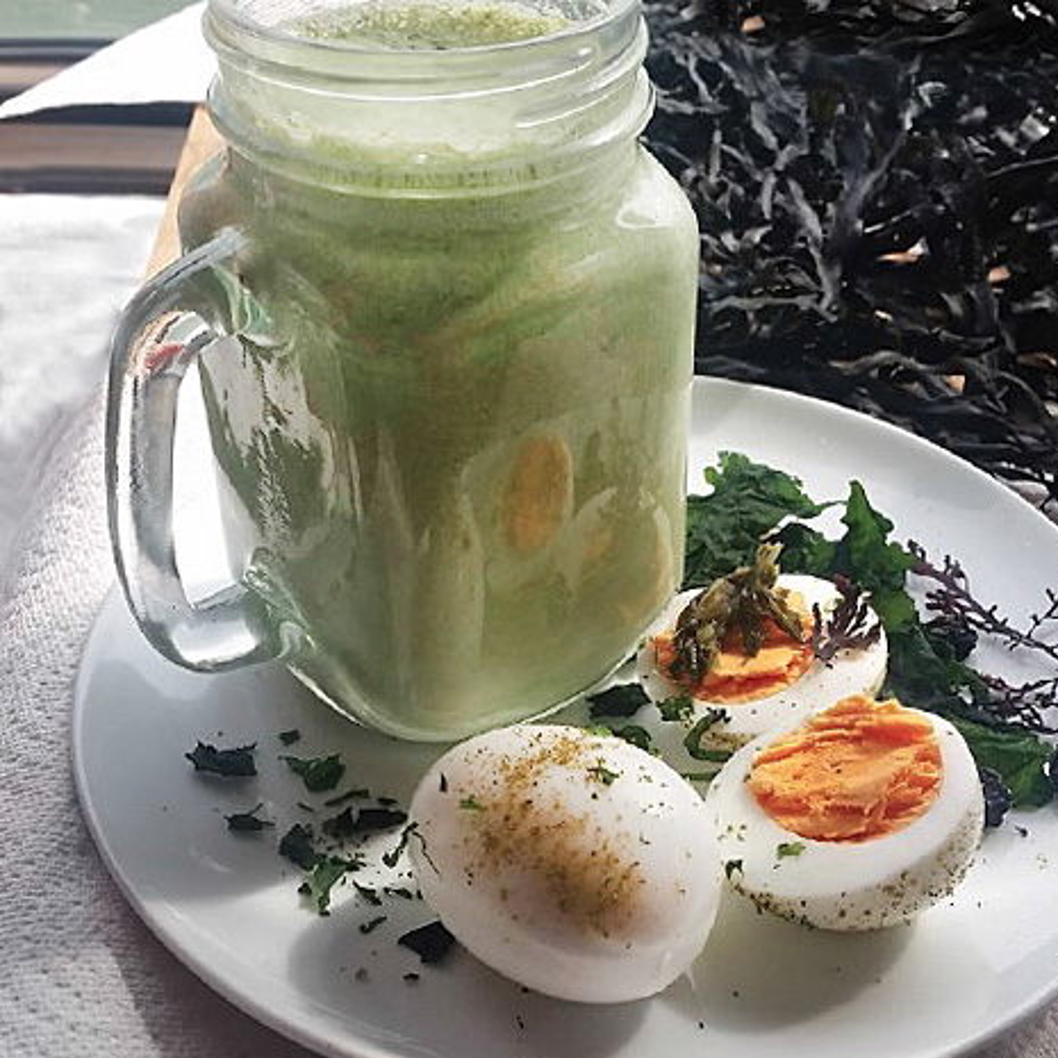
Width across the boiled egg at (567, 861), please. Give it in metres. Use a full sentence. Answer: The estimated width of the boiled egg at (567, 861) is 0.042 m.
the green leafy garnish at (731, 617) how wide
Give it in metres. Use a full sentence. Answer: The width across the green leafy garnish at (731, 617) works out to 0.015 m.
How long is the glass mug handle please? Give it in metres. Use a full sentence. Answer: The physical length of the glass mug handle comes to roughly 0.067 m.
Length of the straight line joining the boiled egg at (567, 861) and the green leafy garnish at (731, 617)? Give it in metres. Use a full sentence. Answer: The estimated distance from the green leafy garnish at (731, 617) to the boiled egg at (567, 861) is 0.087 m.
